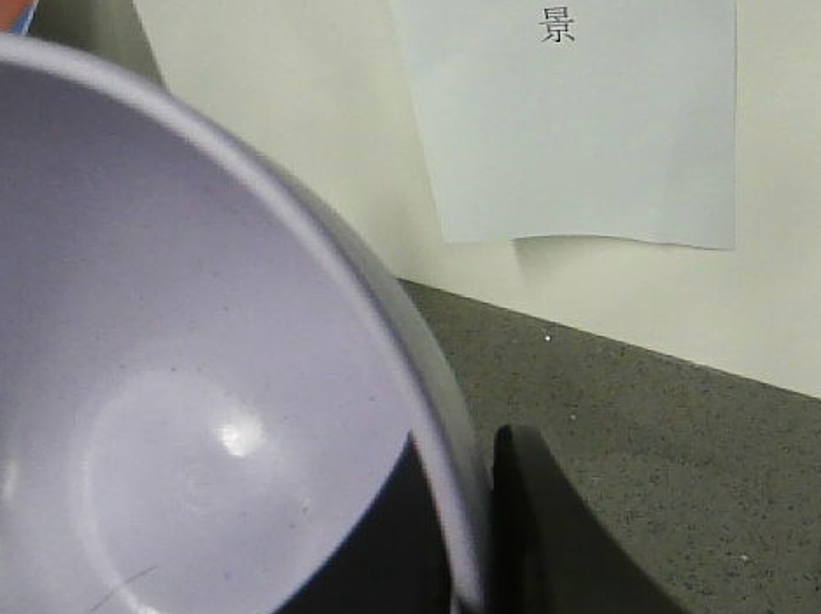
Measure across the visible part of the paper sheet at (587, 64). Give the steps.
True span ≈ 20.2 cm
Opposite edges: (406, 64), (734, 64)
Span in the image = 734 − 406 = 328 px
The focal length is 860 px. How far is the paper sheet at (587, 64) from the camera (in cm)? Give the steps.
Depth = focal length × true span ÷ span in the image = 860 × 20.2 ÷ 328 = 53.0 cm
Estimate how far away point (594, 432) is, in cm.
61.8
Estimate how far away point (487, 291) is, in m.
0.756
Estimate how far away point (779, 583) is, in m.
0.496
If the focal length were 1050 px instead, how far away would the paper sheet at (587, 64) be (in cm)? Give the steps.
Depth = focal length × true span ÷ span in the image = 1050 × 20.2 ÷ 328 = 64.7 cm
